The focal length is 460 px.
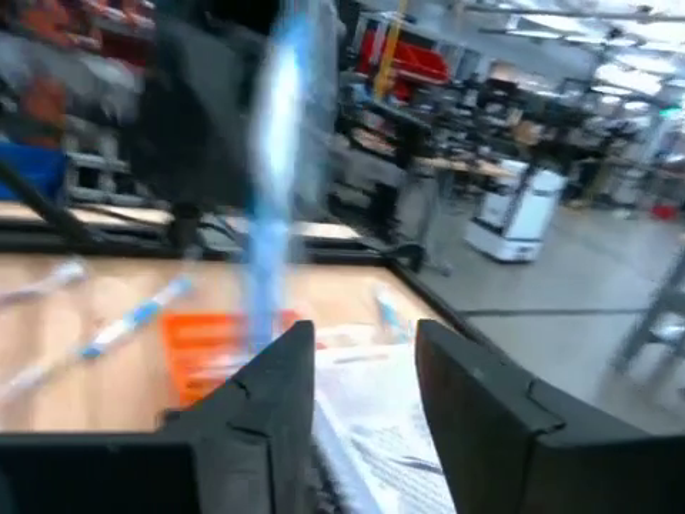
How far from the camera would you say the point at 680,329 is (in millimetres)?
2739

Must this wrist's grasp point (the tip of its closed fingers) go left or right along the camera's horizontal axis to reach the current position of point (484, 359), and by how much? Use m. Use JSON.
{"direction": "right", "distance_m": 0.020}

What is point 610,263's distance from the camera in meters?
4.660

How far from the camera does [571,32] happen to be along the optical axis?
4775 mm

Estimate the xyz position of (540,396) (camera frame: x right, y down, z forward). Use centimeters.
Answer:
(2.9, 2.0, 6.8)

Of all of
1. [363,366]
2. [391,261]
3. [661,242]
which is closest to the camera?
[363,366]

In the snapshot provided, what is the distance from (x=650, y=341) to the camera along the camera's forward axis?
2.621 metres

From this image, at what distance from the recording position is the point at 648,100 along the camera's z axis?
465.1cm

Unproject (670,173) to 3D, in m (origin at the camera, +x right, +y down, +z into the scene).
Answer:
(3.261, -0.833, 4.726)

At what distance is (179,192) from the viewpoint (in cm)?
15.4

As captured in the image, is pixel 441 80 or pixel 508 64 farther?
pixel 508 64

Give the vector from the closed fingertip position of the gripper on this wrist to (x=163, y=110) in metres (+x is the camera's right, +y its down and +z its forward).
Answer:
(-0.067, -0.069, 0.045)

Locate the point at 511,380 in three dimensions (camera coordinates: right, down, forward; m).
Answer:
(0.027, 0.020, 0.074)

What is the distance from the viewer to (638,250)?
16.029 feet

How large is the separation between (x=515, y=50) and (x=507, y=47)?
0.095 metres

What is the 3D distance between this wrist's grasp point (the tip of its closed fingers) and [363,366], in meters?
0.336

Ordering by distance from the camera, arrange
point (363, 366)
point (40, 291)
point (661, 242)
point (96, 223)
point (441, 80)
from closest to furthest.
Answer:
point (363, 366)
point (40, 291)
point (96, 223)
point (441, 80)
point (661, 242)

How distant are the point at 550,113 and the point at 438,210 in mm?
1443

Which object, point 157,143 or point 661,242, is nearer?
point 157,143

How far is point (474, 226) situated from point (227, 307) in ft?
11.903

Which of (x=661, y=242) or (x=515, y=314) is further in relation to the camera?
(x=661, y=242)

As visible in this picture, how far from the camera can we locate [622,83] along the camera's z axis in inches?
185.80

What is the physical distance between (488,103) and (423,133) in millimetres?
4168

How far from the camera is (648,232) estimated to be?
4.932 metres

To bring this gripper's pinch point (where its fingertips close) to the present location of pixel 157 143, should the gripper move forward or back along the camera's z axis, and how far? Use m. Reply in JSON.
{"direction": "forward", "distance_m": 0.047}

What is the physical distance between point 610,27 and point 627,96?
697 millimetres

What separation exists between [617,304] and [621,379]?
126.1 centimetres
